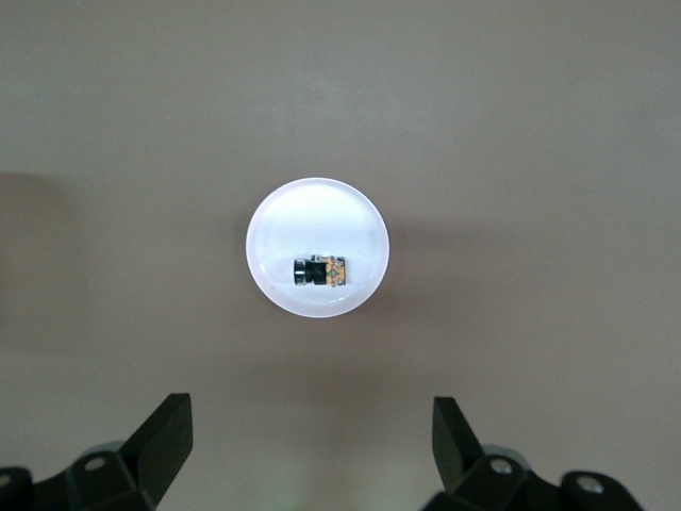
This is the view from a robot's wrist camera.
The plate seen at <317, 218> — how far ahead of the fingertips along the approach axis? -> 382 mm.
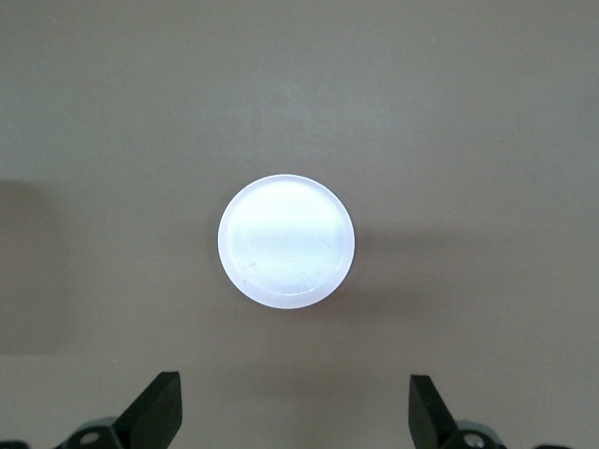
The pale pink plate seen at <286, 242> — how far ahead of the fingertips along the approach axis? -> 380 mm.
